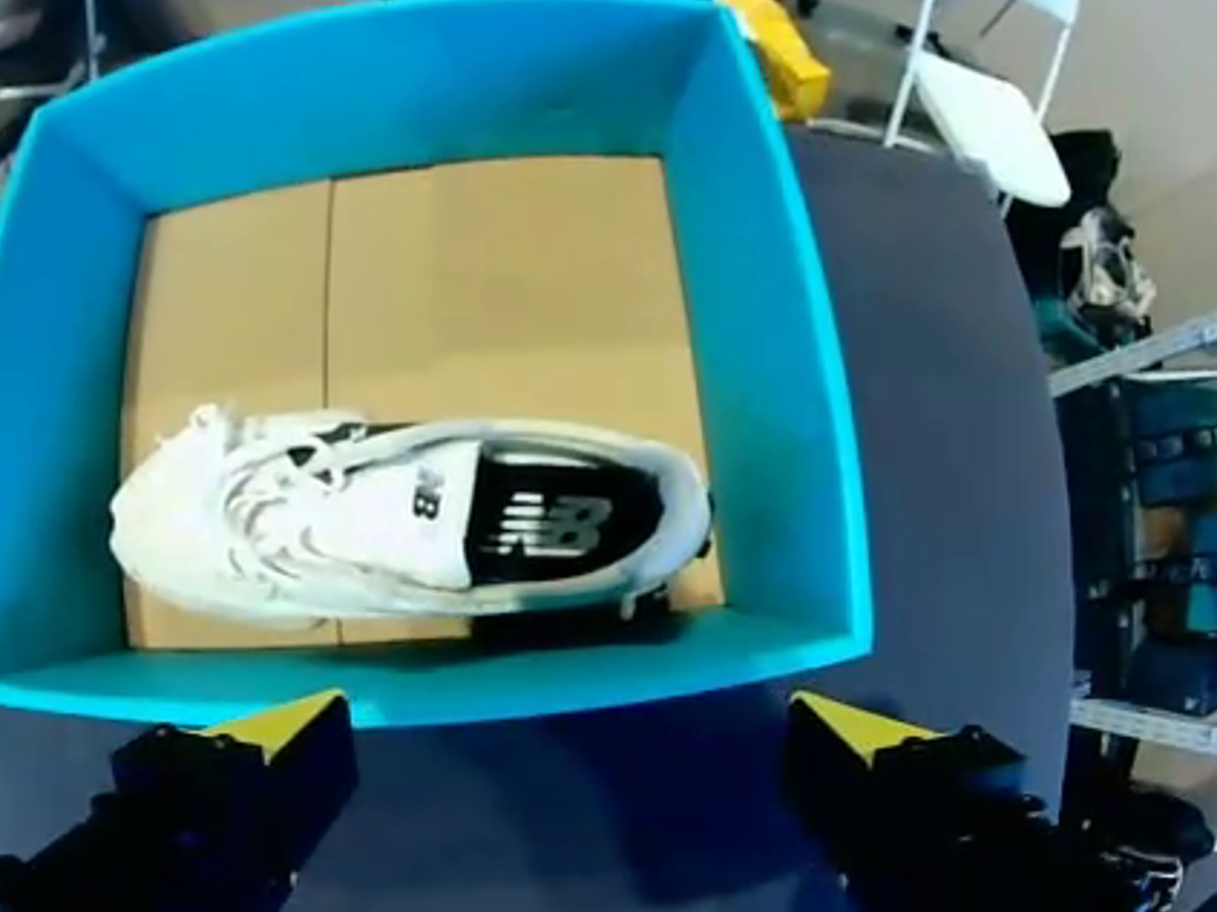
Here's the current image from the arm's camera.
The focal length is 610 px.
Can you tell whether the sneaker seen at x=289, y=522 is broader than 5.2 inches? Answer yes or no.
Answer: No
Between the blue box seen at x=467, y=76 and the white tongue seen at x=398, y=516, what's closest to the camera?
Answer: Should be the white tongue.
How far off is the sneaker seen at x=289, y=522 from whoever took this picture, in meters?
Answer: About 0.216 meters.
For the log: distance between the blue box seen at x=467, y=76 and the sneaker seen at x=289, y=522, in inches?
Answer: I'd say 9.4 inches.
